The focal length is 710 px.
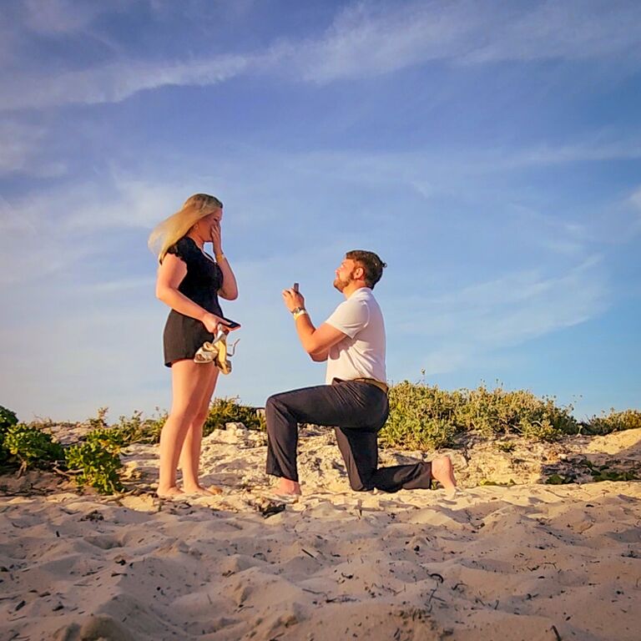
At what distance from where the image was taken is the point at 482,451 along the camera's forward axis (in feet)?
29.3

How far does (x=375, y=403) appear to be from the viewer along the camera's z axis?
5633 millimetres

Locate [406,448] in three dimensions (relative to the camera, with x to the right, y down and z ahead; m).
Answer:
(1.10, 1.64, 9.08)

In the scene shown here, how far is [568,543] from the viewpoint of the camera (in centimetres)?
394

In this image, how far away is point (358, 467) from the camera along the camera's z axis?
5.93 m

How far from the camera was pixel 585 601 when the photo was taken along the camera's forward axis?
112 inches

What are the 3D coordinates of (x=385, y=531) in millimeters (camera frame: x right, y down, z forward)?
(384, 1250, 4207)

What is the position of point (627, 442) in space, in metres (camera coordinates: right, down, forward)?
(4.13, 1.64, 9.54)

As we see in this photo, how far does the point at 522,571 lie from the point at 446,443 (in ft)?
18.9

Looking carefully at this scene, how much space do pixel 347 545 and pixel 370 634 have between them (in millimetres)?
1401

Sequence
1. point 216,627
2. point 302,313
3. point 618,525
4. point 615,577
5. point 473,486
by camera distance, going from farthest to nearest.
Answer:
1. point 473,486
2. point 302,313
3. point 618,525
4. point 615,577
5. point 216,627

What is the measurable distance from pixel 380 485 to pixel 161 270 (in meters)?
2.49

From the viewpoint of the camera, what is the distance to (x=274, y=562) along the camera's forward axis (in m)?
3.62

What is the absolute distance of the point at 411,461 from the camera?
27.6ft

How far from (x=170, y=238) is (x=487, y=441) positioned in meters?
5.57

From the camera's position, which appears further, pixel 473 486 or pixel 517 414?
pixel 517 414

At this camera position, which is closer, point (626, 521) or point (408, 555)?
point (408, 555)

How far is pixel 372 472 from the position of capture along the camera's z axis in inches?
234

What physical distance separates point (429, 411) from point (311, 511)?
18.0 feet

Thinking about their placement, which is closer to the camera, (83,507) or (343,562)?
(343,562)

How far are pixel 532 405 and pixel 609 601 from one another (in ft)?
25.5

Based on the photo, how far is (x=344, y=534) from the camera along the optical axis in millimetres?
4105

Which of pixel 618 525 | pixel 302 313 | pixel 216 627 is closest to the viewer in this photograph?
pixel 216 627
